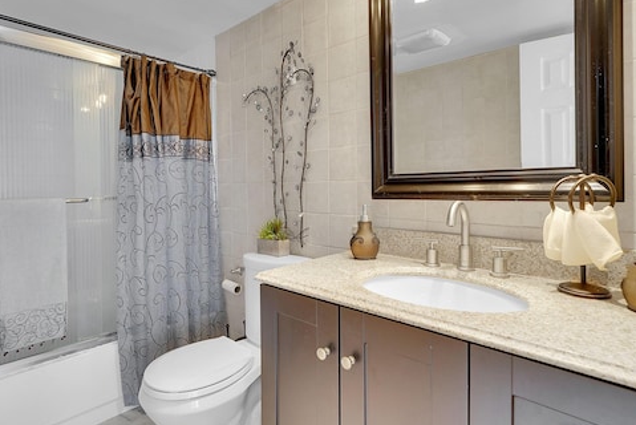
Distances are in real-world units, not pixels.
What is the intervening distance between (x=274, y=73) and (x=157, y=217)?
1.06 metres

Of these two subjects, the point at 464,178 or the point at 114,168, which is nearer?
the point at 464,178

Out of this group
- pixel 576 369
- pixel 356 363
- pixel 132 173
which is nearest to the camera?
pixel 576 369

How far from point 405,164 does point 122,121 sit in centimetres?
154

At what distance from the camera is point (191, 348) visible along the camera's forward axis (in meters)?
1.58

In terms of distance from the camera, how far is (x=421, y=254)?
1.35 meters

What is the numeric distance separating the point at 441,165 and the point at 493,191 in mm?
204

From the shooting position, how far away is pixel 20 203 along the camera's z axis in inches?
60.0

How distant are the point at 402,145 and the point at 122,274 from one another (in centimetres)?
158

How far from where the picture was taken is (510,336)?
0.70 m

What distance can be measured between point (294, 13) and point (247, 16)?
0.38m

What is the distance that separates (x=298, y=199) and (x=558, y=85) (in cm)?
115

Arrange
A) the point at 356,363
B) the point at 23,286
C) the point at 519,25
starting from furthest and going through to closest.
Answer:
the point at 23,286
the point at 519,25
the point at 356,363

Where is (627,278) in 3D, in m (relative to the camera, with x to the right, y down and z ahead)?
(0.68, 0.14, 0.83)

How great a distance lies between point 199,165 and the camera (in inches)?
83.5

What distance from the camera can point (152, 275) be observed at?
6.24 ft

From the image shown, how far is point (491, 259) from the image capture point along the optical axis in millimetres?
1184

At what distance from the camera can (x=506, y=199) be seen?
46.2 inches

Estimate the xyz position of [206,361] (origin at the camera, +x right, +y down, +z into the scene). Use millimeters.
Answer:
(-477, 624, 1457)

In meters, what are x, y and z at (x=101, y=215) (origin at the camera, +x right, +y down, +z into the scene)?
(-1.23, 0.01, 1.85)

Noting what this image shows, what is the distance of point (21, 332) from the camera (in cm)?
157

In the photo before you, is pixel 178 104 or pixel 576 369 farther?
pixel 178 104

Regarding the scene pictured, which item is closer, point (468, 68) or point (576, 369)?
point (576, 369)
